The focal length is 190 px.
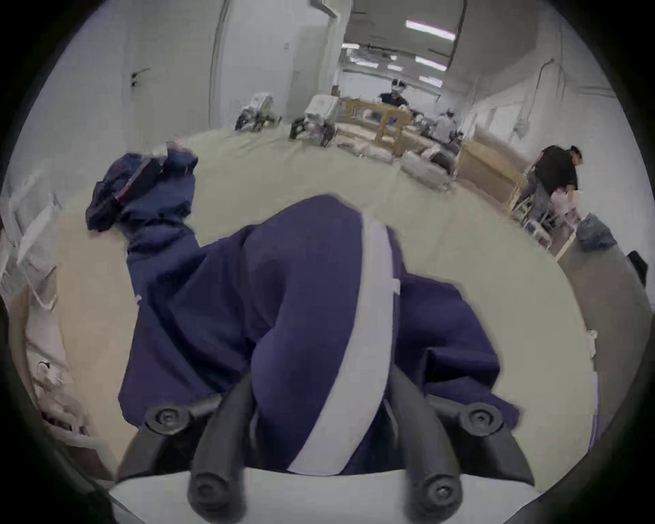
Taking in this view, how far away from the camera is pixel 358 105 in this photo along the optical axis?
1297 millimetres

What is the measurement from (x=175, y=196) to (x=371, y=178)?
0.416 meters

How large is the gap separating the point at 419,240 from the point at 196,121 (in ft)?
6.783

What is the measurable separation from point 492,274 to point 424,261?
0.180 metres

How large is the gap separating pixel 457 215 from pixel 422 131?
201.80 inches

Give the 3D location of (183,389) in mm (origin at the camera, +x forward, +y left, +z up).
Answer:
(96, 105, -93)

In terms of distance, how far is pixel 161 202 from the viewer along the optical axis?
0.648ft

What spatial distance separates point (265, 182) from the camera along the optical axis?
330 millimetres

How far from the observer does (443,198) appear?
1.589 feet

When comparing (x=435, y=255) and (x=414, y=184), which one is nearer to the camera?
(x=435, y=255)

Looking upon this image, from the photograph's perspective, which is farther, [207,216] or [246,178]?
[246,178]

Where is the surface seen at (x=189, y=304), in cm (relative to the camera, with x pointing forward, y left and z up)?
(12.7, 10.9, -3.3)

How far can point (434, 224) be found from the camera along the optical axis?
347 mm

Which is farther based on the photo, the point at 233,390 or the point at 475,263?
the point at 475,263

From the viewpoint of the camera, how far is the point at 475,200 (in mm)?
617

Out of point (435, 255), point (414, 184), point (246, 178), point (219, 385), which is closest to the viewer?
point (219, 385)

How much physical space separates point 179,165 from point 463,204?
2.449 feet

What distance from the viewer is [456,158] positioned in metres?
1.054

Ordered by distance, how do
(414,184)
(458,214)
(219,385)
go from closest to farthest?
1. (219,385)
2. (458,214)
3. (414,184)

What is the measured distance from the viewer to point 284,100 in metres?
1.930

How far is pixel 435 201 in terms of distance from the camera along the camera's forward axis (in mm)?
441

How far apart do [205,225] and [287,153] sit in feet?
1.122

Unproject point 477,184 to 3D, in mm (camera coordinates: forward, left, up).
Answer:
(977, -1005, 522)
